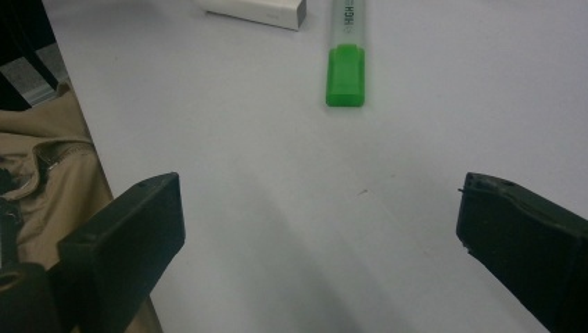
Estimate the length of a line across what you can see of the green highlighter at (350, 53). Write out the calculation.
Actual span ≈ 2.2 cm
Opposite edges: (329, 53), (364, 53)
Span in the image = 364 − 329 = 35 px
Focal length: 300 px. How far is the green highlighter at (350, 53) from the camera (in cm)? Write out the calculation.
Depth = focal length × actual span ÷ span in the image = 300 × 2.2 ÷ 35 = 18.9 cm
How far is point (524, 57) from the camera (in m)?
0.194
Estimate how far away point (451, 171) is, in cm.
16.3
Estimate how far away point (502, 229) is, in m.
0.078
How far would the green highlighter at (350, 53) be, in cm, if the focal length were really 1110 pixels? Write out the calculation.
Depth = focal length × actual span ÷ span in the image = 1110 × 2.2 ÷ 35 = 69.8 cm
